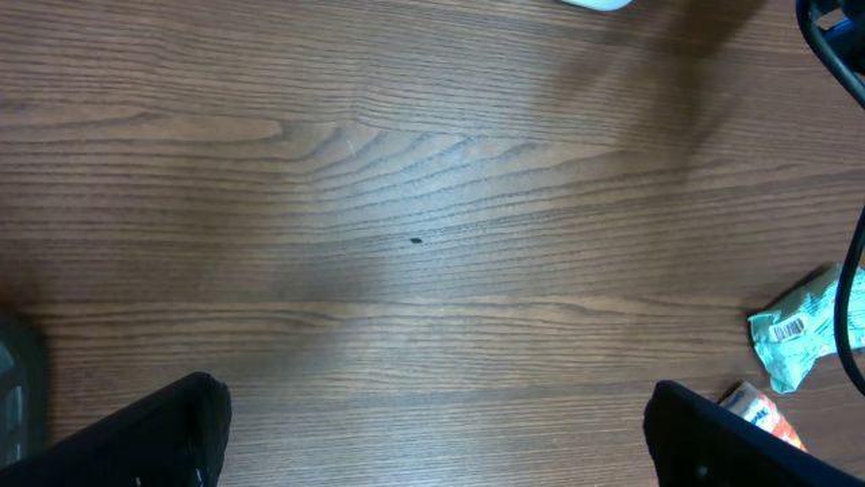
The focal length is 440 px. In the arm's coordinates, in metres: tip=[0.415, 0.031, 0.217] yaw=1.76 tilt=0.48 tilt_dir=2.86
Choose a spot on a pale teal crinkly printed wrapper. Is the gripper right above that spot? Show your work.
Pale teal crinkly printed wrapper: at (794, 326)
Spot straight below the gripper: (359, 280)
Gap right in the picture: about 0.370 m
Gap up in the picture: about -0.042 m
Picture right, in the arm's axes = (cos(yaw), sin(yaw)) = (cos(1.76), sin(1.76)) = (-0.188, 0.982)
Picture up, in the arm's axes = (-sin(yaw), cos(yaw)) = (-0.982, -0.188)
Move = gap right * picture right + gap up * picture up = 0.370 * (-0.188, 0.982) + (-0.042) * (-0.982, -0.188) = (-0.028, 0.371) m
Goal = tip + move = (0.415, 0.031) + (-0.028, 0.371) = (0.387, 0.402) m
Length of the move = sqrt((-0.028)^2 + 0.371^2) = 0.372 m
Lined up (within 0.02 m)? 0.372 >= 0.02, so no
